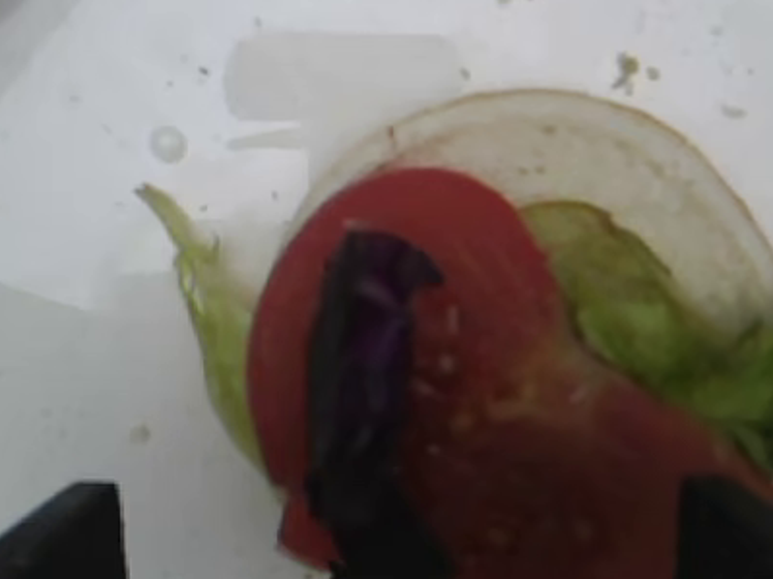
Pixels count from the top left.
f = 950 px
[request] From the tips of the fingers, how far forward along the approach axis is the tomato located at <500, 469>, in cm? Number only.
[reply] 2.2
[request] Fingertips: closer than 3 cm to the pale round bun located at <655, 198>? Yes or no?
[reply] no
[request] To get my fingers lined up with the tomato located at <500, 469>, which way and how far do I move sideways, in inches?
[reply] 0.6 to the right
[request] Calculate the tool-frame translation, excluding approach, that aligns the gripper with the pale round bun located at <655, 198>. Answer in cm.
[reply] 4.0 to the right and 3.5 up
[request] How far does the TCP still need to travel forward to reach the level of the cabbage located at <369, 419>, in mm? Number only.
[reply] 15
